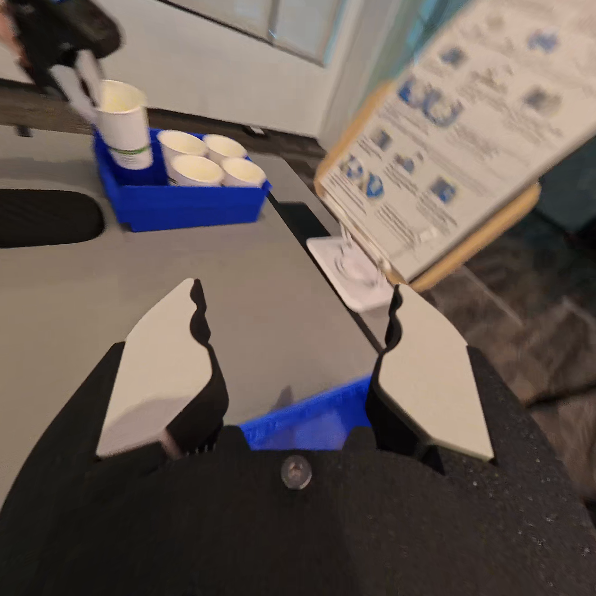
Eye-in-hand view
Operator: How far into the scene is the instruction board near (451, 138), counting from the camera? Answer in a sentence.
Robot: The instruction board near (451, 138) sits about 0.39 metres away.
Operator: how far past the bin near (190, 203) is the point at (265, 246), depth-wise
Tell me briefly.
Robot: Roughly 0.10 metres.
Operator: Judging by depth only, is the point at (37, 451) nearer to the viewer than the lifted cup near (124, 129)? Answer yes or no.
Robot: yes
Operator: Looking at this photo, is the point at (243, 153) or the grey table near (161, 274) farther from where the picture was taken? Answer in a sentence.
Robot: The point at (243, 153) is farther.
Operator: is the point at (430, 343) nearer to camera compared to the point at (409, 2)
Answer yes or no.
Robot: yes
Operator: Verify: the point at (54, 258) has smaller depth from the camera than the point at (356, 89). Answer yes or no.
Robot: yes
Operator: Estimate the true distance between the lifted cup near (124, 129) and the instruction board near (451, 138). Answer in a sentence.
Robot: That's roughly 0.52 metres.
